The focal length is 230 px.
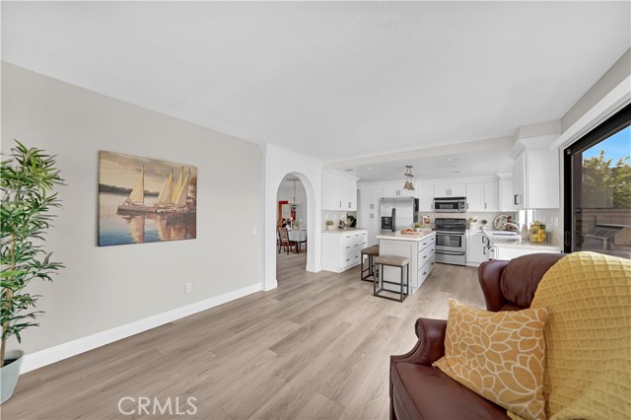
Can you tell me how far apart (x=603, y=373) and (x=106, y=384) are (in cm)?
290

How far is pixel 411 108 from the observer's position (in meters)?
2.59

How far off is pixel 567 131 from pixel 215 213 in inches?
170

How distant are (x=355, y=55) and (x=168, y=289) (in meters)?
3.10

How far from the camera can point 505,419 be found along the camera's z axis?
938 mm

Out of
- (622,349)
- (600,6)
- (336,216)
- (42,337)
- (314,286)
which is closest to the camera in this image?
(622,349)

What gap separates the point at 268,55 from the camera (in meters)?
1.75

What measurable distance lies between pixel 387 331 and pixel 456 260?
4.29 metres

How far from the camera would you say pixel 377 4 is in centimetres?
133

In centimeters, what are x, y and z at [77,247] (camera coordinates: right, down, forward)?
(-217, 35, 212)

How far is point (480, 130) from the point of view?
10.6ft

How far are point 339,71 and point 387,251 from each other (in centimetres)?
308

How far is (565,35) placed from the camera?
60.2 inches

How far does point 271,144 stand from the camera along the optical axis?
390 centimetres

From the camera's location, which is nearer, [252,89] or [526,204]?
[252,89]

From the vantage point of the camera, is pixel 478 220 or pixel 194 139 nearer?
pixel 194 139

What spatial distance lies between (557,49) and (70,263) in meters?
4.26

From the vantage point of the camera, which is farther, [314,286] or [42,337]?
[314,286]

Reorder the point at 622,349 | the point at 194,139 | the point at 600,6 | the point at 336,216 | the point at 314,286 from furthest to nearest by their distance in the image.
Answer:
the point at 336,216
the point at 314,286
the point at 194,139
the point at 600,6
the point at 622,349

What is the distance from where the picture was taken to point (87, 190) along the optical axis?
2.18 metres

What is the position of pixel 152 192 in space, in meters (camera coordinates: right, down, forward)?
(-1.83, -0.19, 2.62)

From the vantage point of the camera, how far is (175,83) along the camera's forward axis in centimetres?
213

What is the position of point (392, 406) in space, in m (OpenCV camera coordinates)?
(0.43, 1.09, 1.29)
